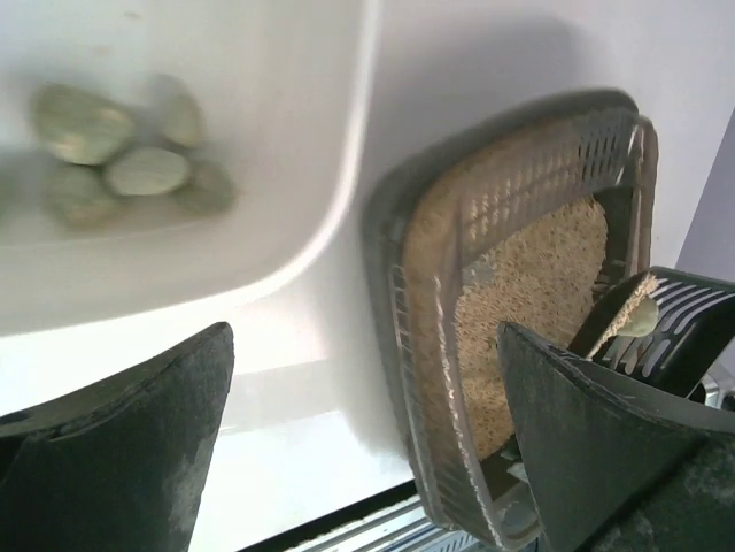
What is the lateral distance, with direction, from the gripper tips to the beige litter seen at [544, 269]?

Right 162 millimetres

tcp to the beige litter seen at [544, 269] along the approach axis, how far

183 millimetres

